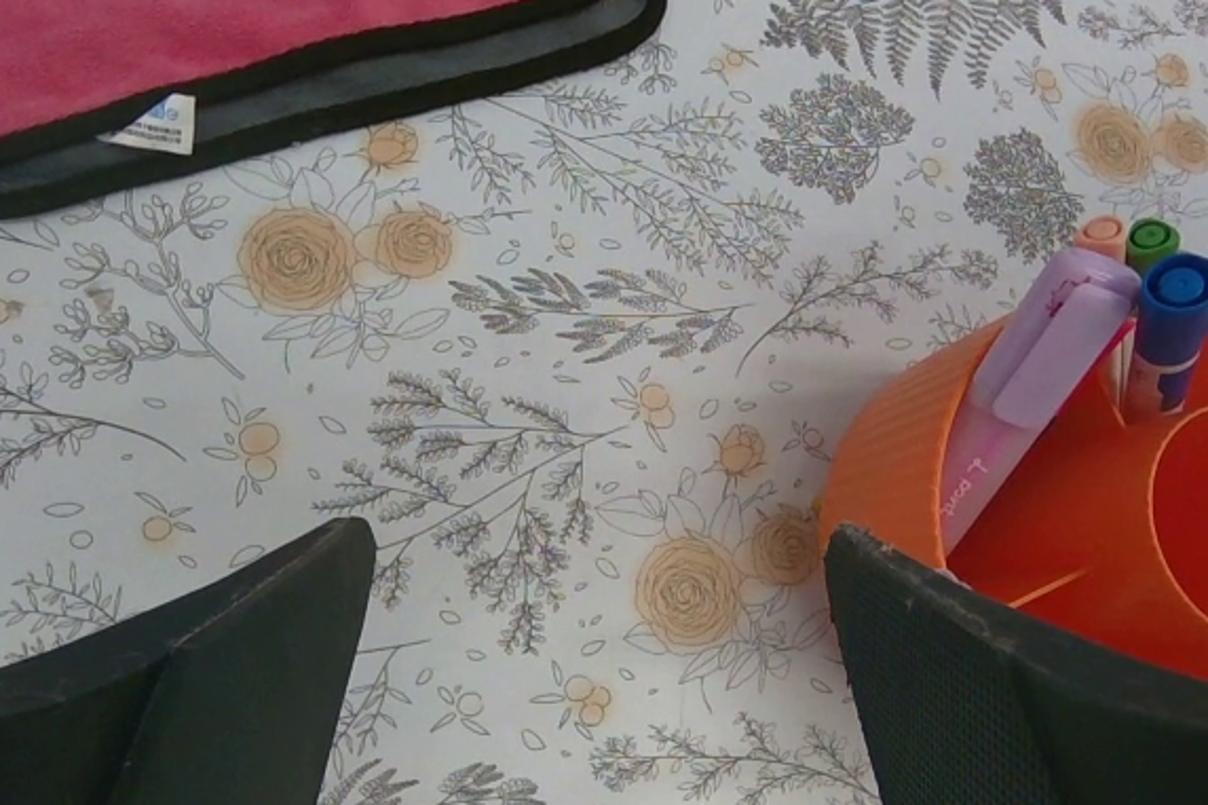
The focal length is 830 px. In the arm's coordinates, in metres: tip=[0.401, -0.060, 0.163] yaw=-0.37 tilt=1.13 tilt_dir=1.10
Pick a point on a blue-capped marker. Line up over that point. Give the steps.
Blue-capped marker: pixel (1187, 290)
Going straight down, the gripper lands at: (507, 590)
Error right in the picture ≈ 0.135 m
Error up in the picture ≈ 0.060 m
Picture right, in the arm's axes = (cos(yaw), sin(yaw)) = (cos(-0.37), sin(-0.37)) = (0.932, -0.362)
Picture up, in the arm's axes = (-sin(yaw), cos(yaw)) = (0.362, 0.932)
Move = error right · picture right + error up · picture up = 0.135 · (0.932, -0.362) + 0.060 · (0.362, 0.932) = (0.148, 0.007) m
New position = tip + move = (0.401, -0.060) + (0.148, 0.007) = (0.549, -0.053) m
Length of the move = √(0.148² + 0.007²) = 0.148 m
Lined up to begin with (within 0.02 m)? 0.148 ≥ 0.02, so no
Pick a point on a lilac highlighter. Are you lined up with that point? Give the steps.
Lilac highlighter: pixel (1069, 317)
Going straight down, the gripper lands at: (507, 590)
Error right in the picture ≈ 0.120 m
Error up in the picture ≈ 0.059 m
Picture right, in the arm's axes = (cos(yaw), sin(yaw)) = (cos(-0.37), sin(-0.37)) = (0.932, -0.362)
Picture up, in the arm's axes = (-sin(yaw), cos(yaw)) = (0.362, 0.932)
Move = error right · picture right + error up · picture up = 0.120 · (0.932, -0.362) + 0.059 · (0.362, 0.932) = (0.133, 0.012) m
New position = tip + move = (0.401, -0.060) + (0.133, 0.012) = (0.534, -0.048) m
Length of the move = √(0.133² + 0.012²) = 0.134 m
Lined up (within 0.02 m)? 0.134 ≥ 0.02, so no
